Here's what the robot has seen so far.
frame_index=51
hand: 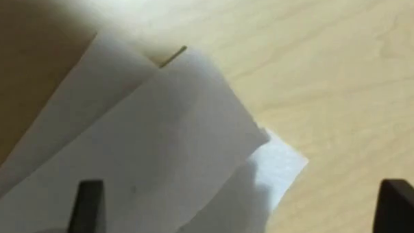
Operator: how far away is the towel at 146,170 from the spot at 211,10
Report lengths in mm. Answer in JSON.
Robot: {"answer_mm": 80}
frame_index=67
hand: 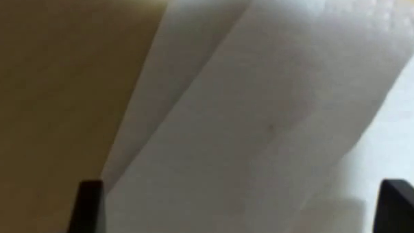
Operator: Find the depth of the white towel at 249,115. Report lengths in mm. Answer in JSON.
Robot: {"answer_mm": 206}
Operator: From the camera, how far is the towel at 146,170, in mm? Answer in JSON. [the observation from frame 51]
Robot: {"answer_mm": 238}
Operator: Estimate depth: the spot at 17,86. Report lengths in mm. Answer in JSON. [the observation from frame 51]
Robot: {"answer_mm": 212}
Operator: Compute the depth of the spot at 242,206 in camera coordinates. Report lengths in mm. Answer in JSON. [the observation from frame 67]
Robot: {"answer_mm": 215}
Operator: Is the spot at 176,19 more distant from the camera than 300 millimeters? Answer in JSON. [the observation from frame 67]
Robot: {"answer": false}
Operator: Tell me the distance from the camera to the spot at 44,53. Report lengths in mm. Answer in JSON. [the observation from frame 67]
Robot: {"answer_mm": 182}
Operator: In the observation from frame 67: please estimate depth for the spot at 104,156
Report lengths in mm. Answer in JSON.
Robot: {"answer_mm": 196}
